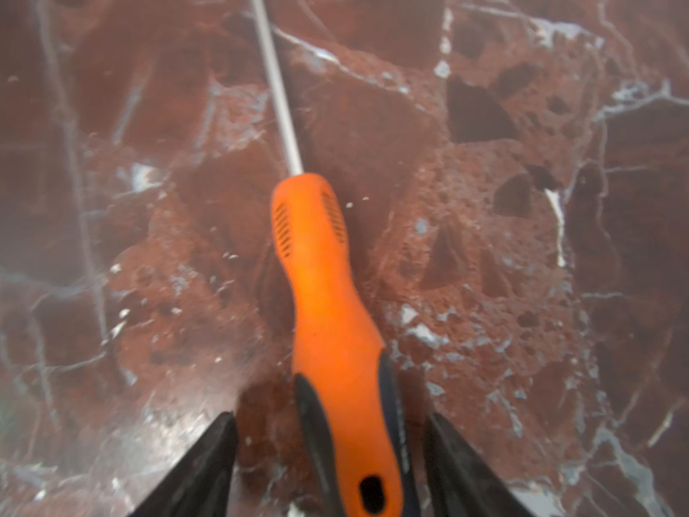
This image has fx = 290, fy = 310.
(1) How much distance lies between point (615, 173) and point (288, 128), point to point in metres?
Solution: 0.123 metres
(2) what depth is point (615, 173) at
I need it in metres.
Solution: 0.115 metres
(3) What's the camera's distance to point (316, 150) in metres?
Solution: 0.109 metres
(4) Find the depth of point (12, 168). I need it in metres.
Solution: 0.102 metres
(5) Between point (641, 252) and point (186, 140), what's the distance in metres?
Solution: 0.172 metres
